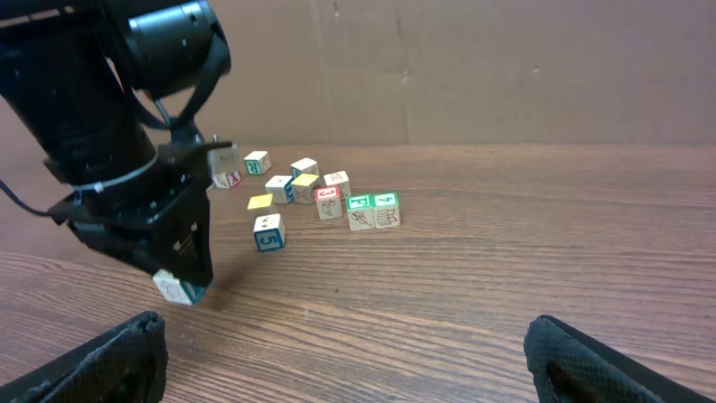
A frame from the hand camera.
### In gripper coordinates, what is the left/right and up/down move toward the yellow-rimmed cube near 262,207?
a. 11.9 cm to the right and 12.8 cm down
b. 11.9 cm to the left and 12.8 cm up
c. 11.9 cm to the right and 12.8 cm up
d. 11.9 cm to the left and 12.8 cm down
d

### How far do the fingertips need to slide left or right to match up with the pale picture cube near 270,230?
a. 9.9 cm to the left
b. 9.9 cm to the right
a

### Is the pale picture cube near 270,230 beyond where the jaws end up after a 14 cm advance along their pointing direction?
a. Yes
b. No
a

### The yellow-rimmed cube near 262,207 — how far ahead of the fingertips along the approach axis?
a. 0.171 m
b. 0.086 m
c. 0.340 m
c

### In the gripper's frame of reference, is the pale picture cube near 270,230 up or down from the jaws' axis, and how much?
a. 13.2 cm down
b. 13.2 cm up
a

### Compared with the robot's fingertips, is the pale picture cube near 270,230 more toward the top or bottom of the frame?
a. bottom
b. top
b

